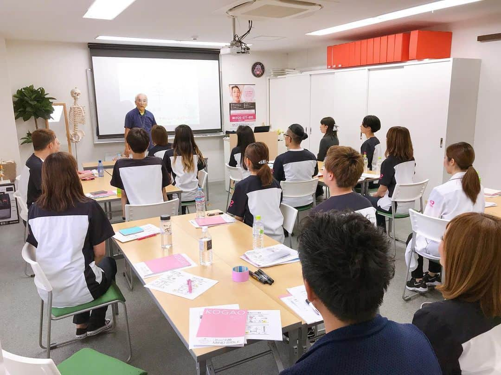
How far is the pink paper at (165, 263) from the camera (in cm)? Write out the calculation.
Edges: (147, 267), (188, 258)
True size ~ 25.0 cm
Size in pixels = sqrt((188 - 147)**2 + (267 - 258)**2) = 42 px
Focal length ~ 390 px
Distance = focal length * true size / size in pixels = 390 * 25.0 / 42 = 232.1 cm
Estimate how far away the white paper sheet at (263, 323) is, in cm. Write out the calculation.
Edges: (245, 325), (281, 325)
True size ~ 15.2 cm
Size in pixels = 281 - 245 = 36 px
Distance = focal length * true size / size in pixels = 390 * 15.2 / 36 = 164.7 cm
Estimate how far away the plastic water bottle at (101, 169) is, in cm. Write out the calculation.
Edges: (99, 160), (101, 177)
True size ~ 22.4 cm
Size in pixels = sqrt((101 - 99)**2 + (177 - 160)**2) = 17 px
Distance = focal length * true size / size in pixels = 390 * 22.4 / 17 = 513.9 cm
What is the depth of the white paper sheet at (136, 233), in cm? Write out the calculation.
Edges: (113, 238), (159, 228)
True size ~ 33.9 cm
Size in pixels = sqrt((159 - 113)**2 + (238 - 228)**2) = 47 px
Distance = focal length * true size / size in pixels = 390 * 33.9 / 47 = 281.3 cm
